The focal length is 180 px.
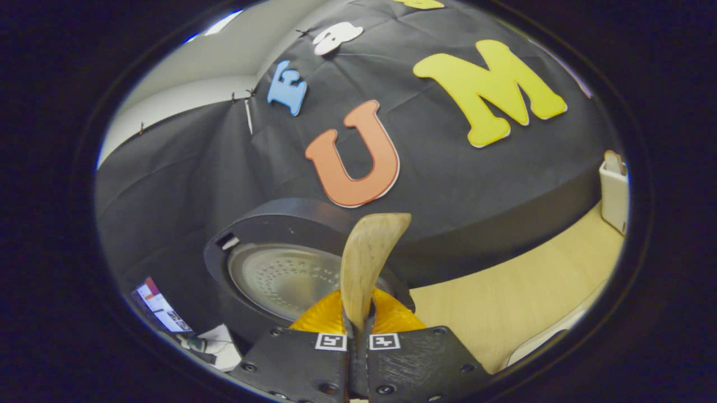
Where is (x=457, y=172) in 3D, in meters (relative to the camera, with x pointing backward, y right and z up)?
(-0.426, 0.271, 0.139)

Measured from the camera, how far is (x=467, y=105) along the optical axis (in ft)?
1.071

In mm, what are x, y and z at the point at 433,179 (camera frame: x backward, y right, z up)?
(-468, 216, 121)

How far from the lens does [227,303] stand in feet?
1.879

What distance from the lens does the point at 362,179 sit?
0.583 metres

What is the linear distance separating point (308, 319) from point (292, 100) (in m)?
0.859

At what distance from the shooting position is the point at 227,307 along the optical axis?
1.871ft

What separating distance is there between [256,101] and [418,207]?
3.463 feet

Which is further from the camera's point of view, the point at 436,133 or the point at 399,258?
the point at 399,258

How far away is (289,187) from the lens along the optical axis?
2.478 ft

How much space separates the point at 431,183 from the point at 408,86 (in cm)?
33.9

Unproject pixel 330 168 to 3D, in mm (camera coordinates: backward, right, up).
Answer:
(-632, -88, 201)

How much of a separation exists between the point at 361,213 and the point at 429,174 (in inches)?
10.63

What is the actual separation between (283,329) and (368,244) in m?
0.068

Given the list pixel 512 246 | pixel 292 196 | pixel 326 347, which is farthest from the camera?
pixel 292 196

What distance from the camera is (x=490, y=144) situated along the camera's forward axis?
1.123 ft

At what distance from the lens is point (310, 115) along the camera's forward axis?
0.596 meters

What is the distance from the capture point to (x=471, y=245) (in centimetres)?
48.5

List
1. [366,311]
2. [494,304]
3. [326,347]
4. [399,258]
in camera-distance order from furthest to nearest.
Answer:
[399,258] > [494,304] > [366,311] > [326,347]

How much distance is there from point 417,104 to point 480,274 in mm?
571

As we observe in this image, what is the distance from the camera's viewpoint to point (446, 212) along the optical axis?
482 millimetres

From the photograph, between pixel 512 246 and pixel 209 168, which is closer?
pixel 512 246

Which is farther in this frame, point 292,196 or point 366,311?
point 292,196
